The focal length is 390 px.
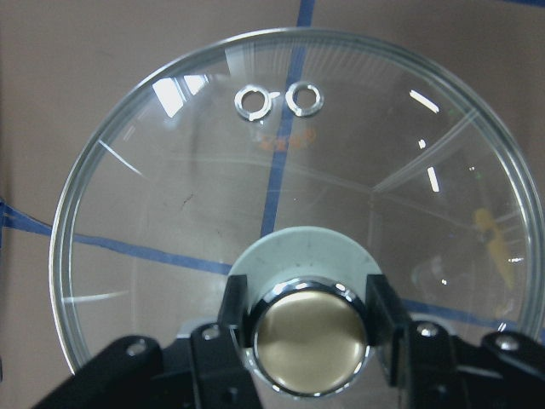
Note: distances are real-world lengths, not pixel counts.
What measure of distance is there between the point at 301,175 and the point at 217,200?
6.6 centimetres

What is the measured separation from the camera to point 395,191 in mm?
289

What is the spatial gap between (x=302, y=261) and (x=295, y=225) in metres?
0.14

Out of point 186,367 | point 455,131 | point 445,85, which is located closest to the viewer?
point 186,367

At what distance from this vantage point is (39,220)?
31.7 centimetres

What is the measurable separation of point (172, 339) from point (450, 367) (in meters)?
0.27

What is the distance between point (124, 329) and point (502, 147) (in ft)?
0.96

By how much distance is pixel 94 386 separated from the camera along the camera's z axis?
0.09 meters

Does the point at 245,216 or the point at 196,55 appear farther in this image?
the point at 245,216

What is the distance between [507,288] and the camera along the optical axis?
290mm

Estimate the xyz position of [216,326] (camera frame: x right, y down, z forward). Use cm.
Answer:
(-1.6, 3.4, 11.2)

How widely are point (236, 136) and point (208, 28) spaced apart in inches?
3.16

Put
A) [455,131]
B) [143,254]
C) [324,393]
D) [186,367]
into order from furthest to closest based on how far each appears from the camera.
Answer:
[143,254] > [455,131] > [324,393] > [186,367]

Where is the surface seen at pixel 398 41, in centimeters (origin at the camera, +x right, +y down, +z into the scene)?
(8.6, -11.5, 27.6)

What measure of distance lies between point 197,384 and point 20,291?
30.5cm

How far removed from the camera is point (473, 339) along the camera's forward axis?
0.30m

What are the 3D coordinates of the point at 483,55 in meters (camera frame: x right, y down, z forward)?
(0.145, -0.104, 0.274)

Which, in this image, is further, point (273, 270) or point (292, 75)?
point (292, 75)

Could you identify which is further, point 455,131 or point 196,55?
point 455,131

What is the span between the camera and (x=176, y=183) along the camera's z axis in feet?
0.99

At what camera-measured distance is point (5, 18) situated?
0.30 metres

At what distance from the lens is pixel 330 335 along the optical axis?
133 millimetres

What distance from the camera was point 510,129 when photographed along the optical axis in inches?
10.95
